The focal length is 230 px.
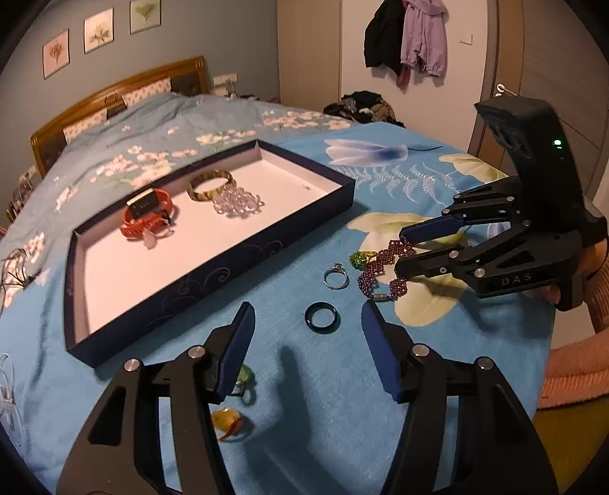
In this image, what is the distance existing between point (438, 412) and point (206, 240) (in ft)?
0.71

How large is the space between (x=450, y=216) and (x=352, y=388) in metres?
0.15

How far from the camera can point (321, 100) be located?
193.9 cm

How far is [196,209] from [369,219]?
0.19 meters

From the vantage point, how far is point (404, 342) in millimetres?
80

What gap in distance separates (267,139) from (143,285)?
1.940 feet

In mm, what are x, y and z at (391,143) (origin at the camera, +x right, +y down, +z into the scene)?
(158, -192, 393)

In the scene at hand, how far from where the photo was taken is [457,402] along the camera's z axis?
0.333 feet

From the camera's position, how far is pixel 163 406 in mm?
101

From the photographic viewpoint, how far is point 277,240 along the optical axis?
0.19 metres

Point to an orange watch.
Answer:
(149, 217)

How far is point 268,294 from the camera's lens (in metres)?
0.17

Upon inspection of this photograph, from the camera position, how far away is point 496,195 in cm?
14.9

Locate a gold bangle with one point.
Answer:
(209, 185)

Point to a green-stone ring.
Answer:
(362, 259)

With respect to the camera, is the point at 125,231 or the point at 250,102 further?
the point at 250,102

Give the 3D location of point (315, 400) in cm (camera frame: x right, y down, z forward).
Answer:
(0.5, 9.0, 11.4)

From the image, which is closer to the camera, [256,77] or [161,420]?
[161,420]

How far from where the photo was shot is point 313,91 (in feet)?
6.38

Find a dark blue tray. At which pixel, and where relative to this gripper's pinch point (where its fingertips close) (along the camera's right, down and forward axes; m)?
[213, 277], offset (-0.068, -0.011, 0.030)

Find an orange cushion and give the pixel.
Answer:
(574,373)

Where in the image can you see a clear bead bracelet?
(238, 201)

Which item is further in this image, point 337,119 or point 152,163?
point 337,119
